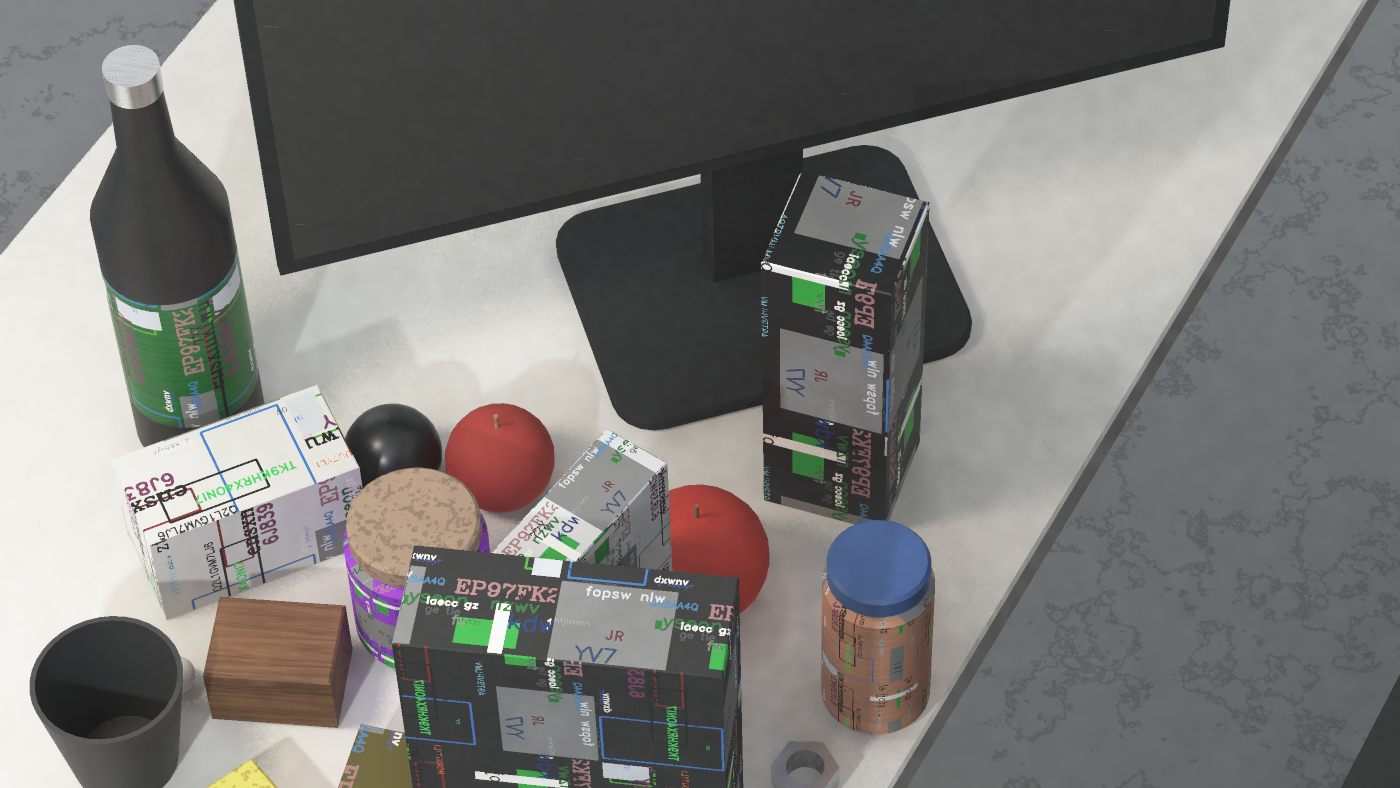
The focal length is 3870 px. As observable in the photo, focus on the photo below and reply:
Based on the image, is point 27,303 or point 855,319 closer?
point 855,319

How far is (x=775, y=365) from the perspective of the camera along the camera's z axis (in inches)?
83.15

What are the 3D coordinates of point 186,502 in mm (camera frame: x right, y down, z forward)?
(-283, 60, 2131)

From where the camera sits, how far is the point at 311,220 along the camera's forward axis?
213.9 cm

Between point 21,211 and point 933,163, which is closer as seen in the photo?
point 933,163

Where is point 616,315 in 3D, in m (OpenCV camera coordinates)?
(-0.049, -0.046, 2.288)

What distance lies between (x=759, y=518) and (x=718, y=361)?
0.11 metres

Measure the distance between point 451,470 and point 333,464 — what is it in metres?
0.08

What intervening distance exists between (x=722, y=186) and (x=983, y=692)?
0.79m

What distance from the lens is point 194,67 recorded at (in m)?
2.43

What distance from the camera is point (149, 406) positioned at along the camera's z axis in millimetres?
2199

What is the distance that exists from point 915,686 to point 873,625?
2.84 inches

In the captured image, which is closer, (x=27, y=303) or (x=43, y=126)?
(x=27, y=303)

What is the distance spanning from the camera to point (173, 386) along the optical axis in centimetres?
217.5

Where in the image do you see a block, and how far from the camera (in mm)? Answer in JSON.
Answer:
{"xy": [278, 662], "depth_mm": 2098}

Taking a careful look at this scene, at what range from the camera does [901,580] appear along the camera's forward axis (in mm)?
2023

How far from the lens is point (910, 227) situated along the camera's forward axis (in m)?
2.06

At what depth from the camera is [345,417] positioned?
2.26m

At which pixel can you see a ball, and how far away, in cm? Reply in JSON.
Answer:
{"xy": [393, 441], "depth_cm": 217.8}
